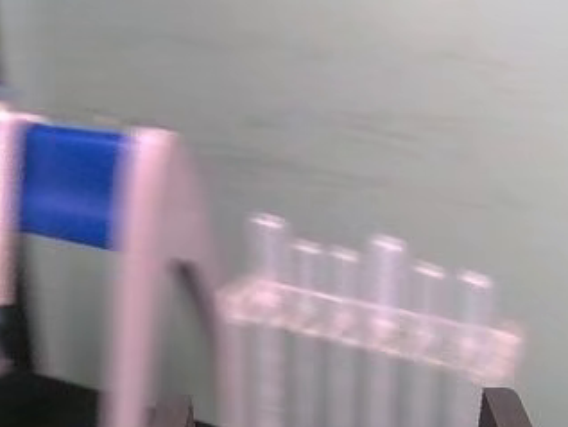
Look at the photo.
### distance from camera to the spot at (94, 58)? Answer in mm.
894 mm

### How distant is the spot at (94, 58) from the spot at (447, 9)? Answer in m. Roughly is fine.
0.45 m

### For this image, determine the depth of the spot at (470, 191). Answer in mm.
747 mm

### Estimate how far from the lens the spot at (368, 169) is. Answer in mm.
787 mm

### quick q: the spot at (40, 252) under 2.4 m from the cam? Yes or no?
yes

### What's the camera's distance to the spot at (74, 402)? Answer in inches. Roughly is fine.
25 in

